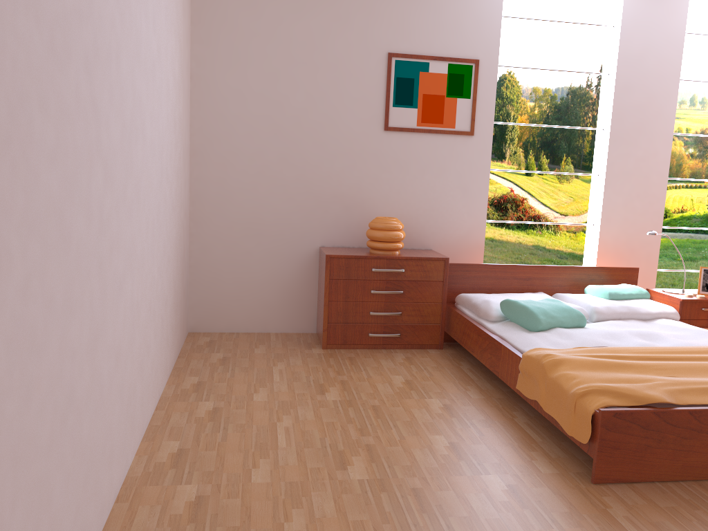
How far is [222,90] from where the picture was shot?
13.2ft

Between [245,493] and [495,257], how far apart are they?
5015 millimetres

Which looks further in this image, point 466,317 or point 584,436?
point 466,317

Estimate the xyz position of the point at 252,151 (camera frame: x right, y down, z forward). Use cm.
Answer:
(-68, -77, 412)

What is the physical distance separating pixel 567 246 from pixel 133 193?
5.46 metres

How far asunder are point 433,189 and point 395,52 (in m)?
0.97

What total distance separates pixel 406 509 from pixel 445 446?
553mm

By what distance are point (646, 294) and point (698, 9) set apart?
154 inches

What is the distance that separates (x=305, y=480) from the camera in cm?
227

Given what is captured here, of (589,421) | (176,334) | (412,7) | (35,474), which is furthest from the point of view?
(412,7)

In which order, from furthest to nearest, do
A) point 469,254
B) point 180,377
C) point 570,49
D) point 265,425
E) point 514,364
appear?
point 570,49, point 469,254, point 180,377, point 514,364, point 265,425

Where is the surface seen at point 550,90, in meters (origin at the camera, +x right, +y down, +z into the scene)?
(2.08, -1.84, 6.48)

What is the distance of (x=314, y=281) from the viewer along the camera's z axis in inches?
170

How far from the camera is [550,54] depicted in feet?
21.1

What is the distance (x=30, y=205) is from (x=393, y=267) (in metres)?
2.88

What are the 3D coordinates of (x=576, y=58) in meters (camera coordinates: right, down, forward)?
(2.34, -2.17, 6.43)

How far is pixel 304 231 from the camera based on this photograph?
4253 mm

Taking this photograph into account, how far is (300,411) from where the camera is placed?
2.92m

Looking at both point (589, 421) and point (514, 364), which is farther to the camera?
point (514, 364)

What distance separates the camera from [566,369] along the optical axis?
2.70 m

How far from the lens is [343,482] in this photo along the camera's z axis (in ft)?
7.44

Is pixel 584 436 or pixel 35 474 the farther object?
pixel 584 436

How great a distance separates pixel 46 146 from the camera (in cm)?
133
